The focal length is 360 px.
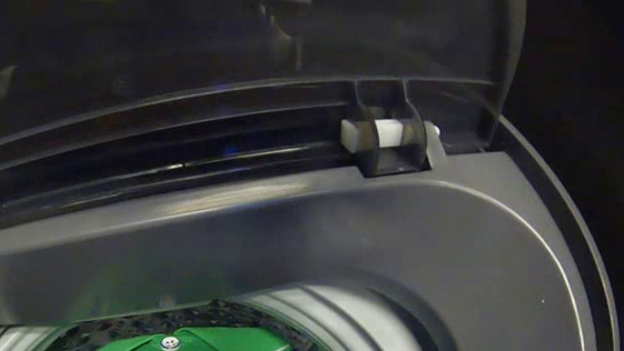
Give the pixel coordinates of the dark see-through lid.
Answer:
(109,29)

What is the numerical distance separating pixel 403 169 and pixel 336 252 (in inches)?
1.62

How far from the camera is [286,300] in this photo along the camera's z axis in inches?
5.49

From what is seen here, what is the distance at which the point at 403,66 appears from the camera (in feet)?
0.409

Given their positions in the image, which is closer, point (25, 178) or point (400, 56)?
point (25, 178)

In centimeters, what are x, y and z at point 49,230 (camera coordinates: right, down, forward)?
(-8.3, 1.8, 9.3)

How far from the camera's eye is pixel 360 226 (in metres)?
0.125

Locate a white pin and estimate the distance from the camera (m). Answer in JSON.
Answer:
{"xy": [385, 132], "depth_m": 0.126}

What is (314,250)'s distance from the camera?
4.92 inches

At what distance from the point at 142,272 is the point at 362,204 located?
0.079m

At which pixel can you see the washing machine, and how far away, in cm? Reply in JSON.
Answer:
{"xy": [220, 251], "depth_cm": 11.4}

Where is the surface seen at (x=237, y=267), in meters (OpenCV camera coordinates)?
(-0.025, 0.036, 0.119)

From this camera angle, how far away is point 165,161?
116mm

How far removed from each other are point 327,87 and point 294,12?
3.1 cm

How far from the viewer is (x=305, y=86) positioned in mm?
117

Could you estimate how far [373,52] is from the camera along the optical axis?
11.8 cm

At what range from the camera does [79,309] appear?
0.105m

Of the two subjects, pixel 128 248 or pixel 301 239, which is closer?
pixel 128 248
